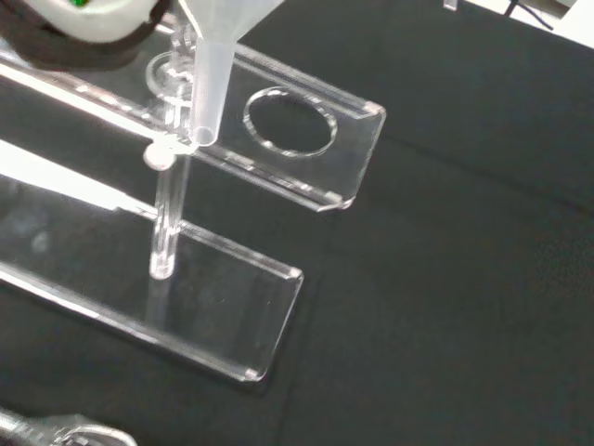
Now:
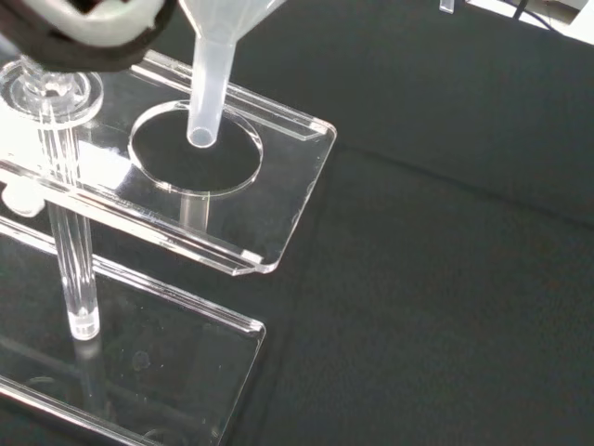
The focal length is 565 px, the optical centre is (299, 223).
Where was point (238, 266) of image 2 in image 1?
[323, 204]
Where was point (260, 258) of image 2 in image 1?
[340, 197]
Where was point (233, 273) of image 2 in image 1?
[318, 209]
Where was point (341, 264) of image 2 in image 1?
[362, 228]
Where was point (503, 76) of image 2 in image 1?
[503, 72]
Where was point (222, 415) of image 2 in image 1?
[270, 341]
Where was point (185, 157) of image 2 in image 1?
[280, 127]
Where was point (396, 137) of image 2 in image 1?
[409, 123]
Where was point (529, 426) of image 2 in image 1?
[516, 363]
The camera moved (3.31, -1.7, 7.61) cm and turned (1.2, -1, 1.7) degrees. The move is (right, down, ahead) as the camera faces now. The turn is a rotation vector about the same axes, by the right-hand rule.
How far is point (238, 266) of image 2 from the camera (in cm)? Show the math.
Same point in image 1: (323, 204)
Lens distortion: small
Corrected for the turn = (323, 204) rotated by (-1.2, 1, -1.7) degrees = (332, 215)
Parallax in x = 332 - 238 = 94 px
Pixels from centre = 332 - 299 = 33 px
Depth = (focal length × move right - pixels from centre × move ahead) / parallax = (565 × 3.31 - 33 × 7.61) / 94 = (1870.15 - 251.13) / 94 = 1619.02 / 94 = 17.2 cm
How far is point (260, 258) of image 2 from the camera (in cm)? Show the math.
Same point in image 1: (340, 197)
Lens distortion: small
Corrected for the turn = (340, 197) rotated by (-1.2, 1, -1.7) degrees = (349, 207)
Parallax in x = 349 - 260 = 89 px
Pixels from centre = 349 - 299 = 50 px
Depth = (focal length × move right - pixels from centre × move ahead) / parallax = (565 × 3.31 - 50 × 7.61) / 89 = (1870.15 - 380.5) / 89 = 1489.65 / 89 = 16.7 cm
